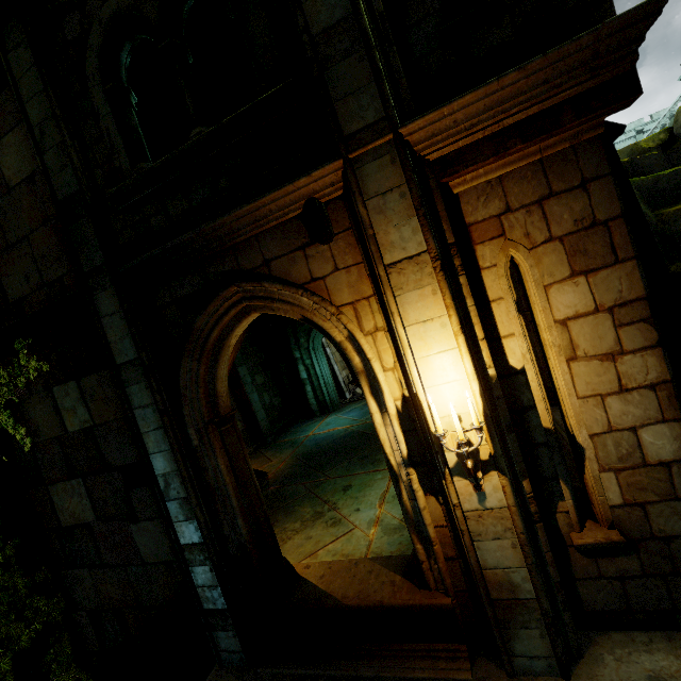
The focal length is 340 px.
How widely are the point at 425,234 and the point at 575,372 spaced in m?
2.02

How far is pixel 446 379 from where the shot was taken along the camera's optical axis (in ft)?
10.9

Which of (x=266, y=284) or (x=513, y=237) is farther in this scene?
(x=266, y=284)

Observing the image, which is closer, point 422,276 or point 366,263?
point 422,276

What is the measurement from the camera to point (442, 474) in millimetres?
3453

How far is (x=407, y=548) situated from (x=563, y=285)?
15.4 feet

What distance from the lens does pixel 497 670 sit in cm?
361

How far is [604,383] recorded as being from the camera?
3.29m

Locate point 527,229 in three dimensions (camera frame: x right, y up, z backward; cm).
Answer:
(181, 108, -331)

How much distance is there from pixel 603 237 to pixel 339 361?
2170cm

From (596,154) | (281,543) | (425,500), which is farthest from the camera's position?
(281,543)

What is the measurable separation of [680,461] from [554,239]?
2387 millimetres

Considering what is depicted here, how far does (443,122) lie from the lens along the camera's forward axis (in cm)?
309

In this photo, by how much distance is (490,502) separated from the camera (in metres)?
3.35

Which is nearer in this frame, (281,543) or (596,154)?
(596,154)

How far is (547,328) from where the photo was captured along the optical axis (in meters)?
3.37

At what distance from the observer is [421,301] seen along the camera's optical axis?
3283 millimetres

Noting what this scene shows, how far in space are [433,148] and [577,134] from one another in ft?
4.18

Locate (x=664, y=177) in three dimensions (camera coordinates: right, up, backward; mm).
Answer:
(8624, 4347, -9062)

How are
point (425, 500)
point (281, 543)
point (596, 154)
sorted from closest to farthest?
1. point (596, 154)
2. point (425, 500)
3. point (281, 543)

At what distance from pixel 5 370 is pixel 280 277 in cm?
519

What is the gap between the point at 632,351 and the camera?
319cm

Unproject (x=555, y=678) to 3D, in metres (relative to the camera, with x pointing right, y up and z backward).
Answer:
(2.14, -3.36, -3.38)
